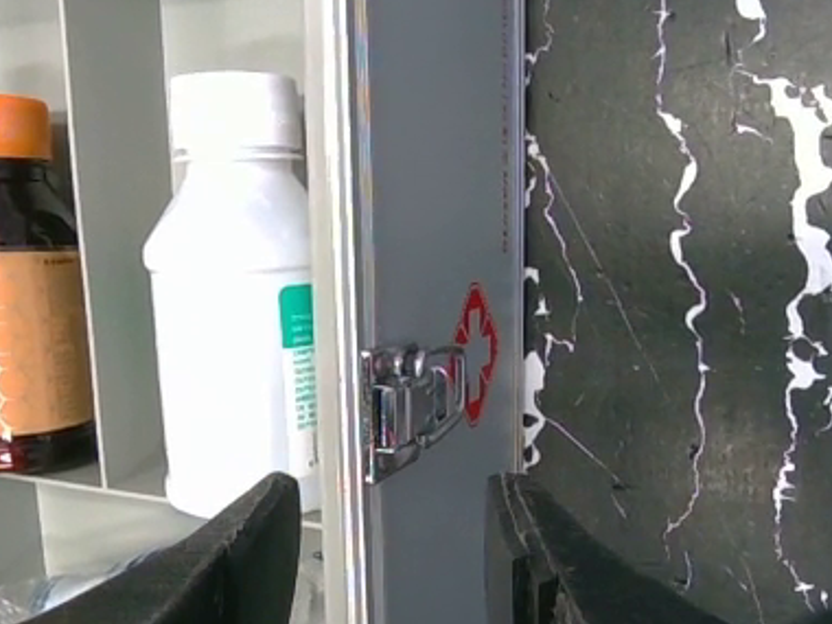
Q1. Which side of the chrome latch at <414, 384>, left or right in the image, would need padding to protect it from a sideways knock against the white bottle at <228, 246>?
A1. Left

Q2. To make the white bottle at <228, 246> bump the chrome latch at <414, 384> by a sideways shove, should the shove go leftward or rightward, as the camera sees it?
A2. Rightward

